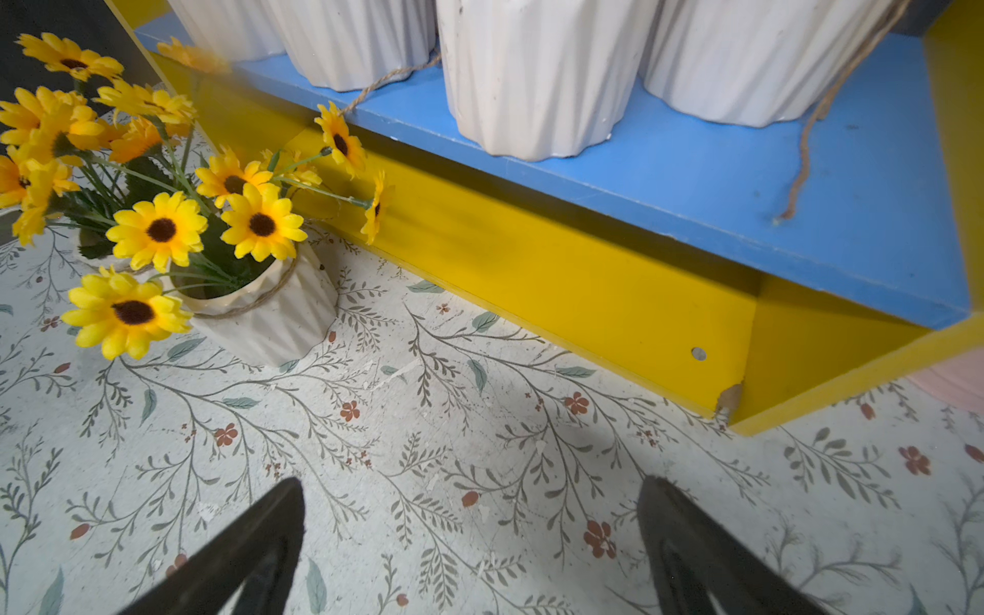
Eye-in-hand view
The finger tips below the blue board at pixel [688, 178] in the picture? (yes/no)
Yes
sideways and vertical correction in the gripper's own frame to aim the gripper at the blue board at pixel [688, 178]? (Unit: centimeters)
right 9.4, up 6.5
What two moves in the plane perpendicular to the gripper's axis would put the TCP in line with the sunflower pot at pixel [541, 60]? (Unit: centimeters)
right 2.2, up 10.6
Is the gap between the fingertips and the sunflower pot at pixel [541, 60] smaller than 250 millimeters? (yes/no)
Yes
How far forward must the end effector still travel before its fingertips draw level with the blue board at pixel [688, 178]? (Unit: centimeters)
10.2
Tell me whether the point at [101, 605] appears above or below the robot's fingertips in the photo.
Below
